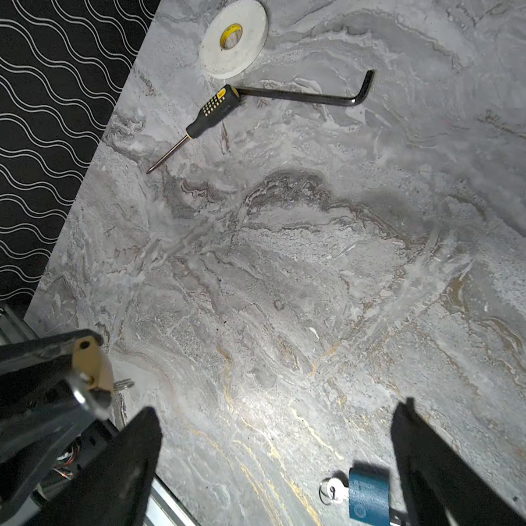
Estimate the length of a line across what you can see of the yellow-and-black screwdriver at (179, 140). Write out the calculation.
Real span ≈ 18.8 cm
Edge pixels: (147, 170), (237, 90)
Span in pixels = √((237 − 147)² + (170 − 90)²) = 120 px
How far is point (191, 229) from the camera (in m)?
0.422
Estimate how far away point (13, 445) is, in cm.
11.8
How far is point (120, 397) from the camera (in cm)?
41.6
